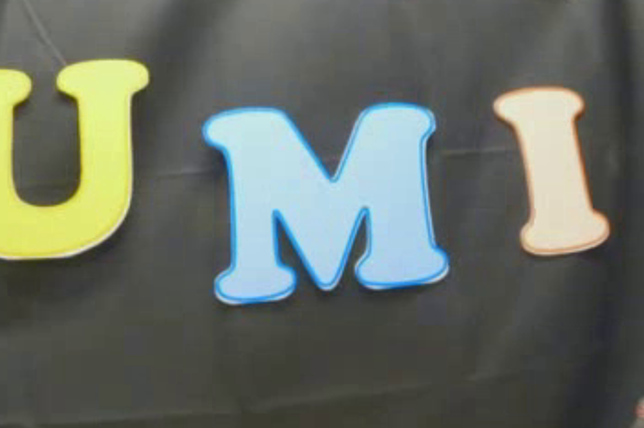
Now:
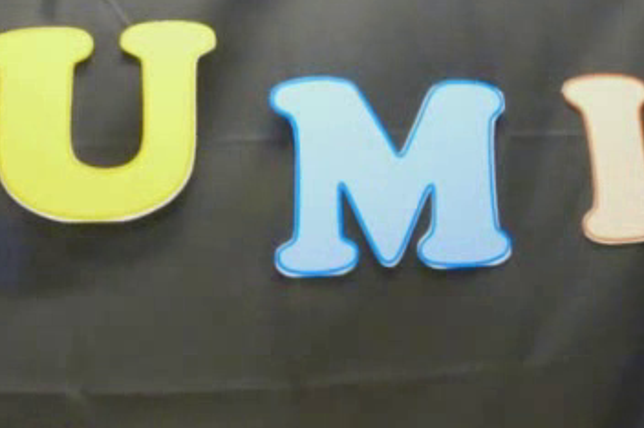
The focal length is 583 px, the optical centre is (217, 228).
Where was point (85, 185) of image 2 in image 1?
[27, 223]
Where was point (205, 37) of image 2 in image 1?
[139, 74]
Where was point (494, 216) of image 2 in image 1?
[430, 235]
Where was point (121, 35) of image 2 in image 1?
[57, 75]
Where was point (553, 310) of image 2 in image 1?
[495, 323]
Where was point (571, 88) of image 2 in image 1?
[503, 104]
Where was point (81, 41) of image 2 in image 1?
[19, 82]
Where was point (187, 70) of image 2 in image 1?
[122, 107]
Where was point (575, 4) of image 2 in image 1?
[506, 19]
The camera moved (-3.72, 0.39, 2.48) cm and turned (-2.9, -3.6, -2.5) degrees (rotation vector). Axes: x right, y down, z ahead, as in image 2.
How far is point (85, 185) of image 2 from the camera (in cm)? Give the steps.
Same point in image 1: (27, 223)
Lens distortion: too large to triangulate
Depth by eye ≈ 84.0 cm
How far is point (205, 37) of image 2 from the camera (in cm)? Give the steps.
Same point in image 1: (139, 74)
Lens distortion: too large to triangulate
Depth by eye ≈ 83.4 cm
